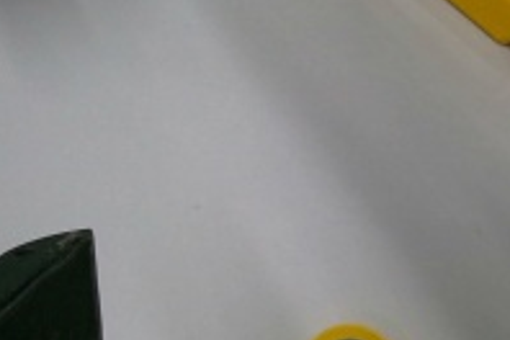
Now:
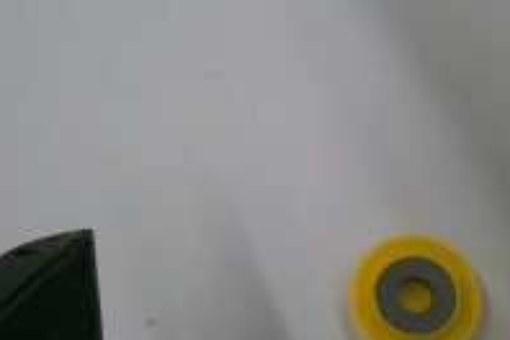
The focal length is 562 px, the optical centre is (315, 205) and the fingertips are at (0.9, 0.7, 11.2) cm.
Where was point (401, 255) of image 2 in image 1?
[339, 338]
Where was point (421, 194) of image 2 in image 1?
[354, 291]
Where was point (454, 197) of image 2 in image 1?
[379, 293]
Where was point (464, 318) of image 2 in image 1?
out of view
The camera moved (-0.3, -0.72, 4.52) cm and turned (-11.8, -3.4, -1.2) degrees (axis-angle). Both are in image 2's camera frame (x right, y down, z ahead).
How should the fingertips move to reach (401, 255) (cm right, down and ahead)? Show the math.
Match in image 1: (339, 338)
Lens distortion: small
Corrected for the turn = (339, 338) rotated by (11.8, 3.4, 1.2) degrees = (370, 221)
Disparity in y = 221 − 255 = -34 px
Pixels from centre = 221 − 205 = 16 px
Depth = (focal length × move down − pixels from centre × move ahead) ÷ disparity = (562 × (-0.72) − 16 × 4.52) ÷ (-34) = (-404.64 − 72.32) ÷ (-34) = -476.96 ÷ (-34) = 14.0 cm
Right of the camera = (x − centre x) × depth ÷ focal length = (401 − 315) × 14.0 ÷ 562 = 2.1 cm
Down from the camera = (y − centre y) × depth ÷ focal length = (255 − 205) × 14.0 ÷ 562 = 1.2 cm
From the fingertips = (right, down, depth) − fingertips = (2.1, 1.2, 14.0) − (0.9, 0.7, 11.2) = (1.2, 0.5, 2.8) cm
Would closing now pinch that exact spot? no
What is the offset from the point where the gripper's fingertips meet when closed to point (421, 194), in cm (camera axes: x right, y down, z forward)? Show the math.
Match in image 1: (354, 291)
Lens distortion: small
Corrected for the turn = (354, 291) rotated by (11.8, 3.4, 1.2) degrees = (387, 176)
Disparity in x = 387 − 421 = -34 px
Pixels from centre = 387 − 315 = 72 px
Depth = (focal length × move right − pixels from centre × move ahead) ÷ disparity = (562 × (-0.3) − 72 × 4.52) ÷ (-34) = (-168.6 − 325.44) ÷ (-34) = -494.04 ÷ (-34) = 14.5 cm
Right of the camera = (x − centre x) × depth ÷ focal length = (421 − 315) × 14.5 ÷ 562 = 2.7 cm
Down from the camera = (y − centre y) × depth ÷ focal length = (194 − 205) × 14.5 ÷ 562 = -0.3 cm
From the fingertips = (right, down, depth) − fingertips = (2.7, -0.3, 14.5) − (0.9, 0.7, 11.2) = (1.8, -1.0, 3.3) cm
Would closing now pinch that exact spot? no
